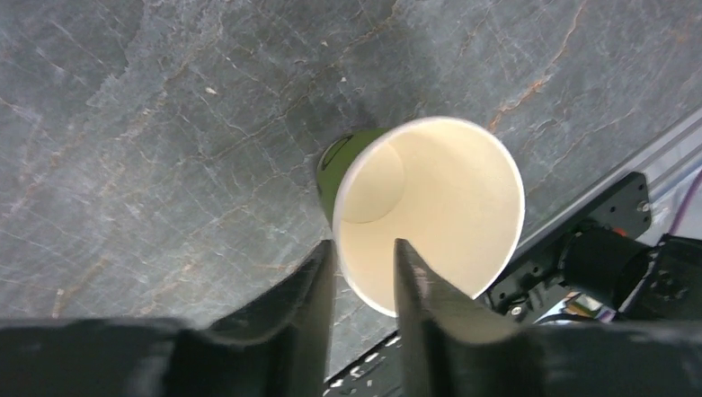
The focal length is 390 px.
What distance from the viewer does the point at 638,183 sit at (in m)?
0.36

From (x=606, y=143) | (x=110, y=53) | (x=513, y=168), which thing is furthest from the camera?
(x=606, y=143)

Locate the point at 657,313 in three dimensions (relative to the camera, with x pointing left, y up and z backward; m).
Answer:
(-0.204, -0.077, -0.247)

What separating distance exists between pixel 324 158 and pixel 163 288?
12.9 cm

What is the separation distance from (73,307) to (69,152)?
91mm

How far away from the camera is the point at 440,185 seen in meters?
0.22

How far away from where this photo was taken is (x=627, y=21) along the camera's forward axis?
314mm

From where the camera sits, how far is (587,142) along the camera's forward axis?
335 mm

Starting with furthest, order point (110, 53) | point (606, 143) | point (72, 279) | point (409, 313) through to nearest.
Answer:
point (606, 143)
point (72, 279)
point (110, 53)
point (409, 313)

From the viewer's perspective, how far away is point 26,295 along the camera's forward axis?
0.22m

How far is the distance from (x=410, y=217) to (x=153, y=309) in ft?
0.56

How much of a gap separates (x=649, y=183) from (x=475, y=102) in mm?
240

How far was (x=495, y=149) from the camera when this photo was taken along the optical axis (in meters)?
0.17

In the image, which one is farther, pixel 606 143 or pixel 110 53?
pixel 606 143

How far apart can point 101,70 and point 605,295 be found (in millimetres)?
378

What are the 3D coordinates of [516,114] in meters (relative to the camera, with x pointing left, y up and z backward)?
(-0.131, 0.066, -0.300)

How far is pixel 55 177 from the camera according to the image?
0.688ft

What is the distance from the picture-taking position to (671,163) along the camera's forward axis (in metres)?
0.38

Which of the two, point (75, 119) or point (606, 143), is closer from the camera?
point (75, 119)

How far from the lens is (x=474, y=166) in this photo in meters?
0.19

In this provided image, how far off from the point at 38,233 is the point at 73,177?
0.04 metres

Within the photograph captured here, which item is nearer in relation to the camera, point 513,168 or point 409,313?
point 409,313

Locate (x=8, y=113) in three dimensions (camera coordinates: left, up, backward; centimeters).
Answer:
(16.7, 4.1, -19.6)
